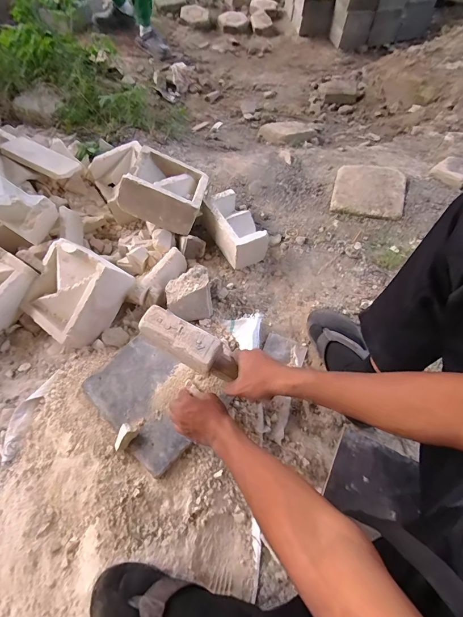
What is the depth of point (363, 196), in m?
0.933
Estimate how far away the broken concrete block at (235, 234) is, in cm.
89.9
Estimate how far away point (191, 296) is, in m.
0.739
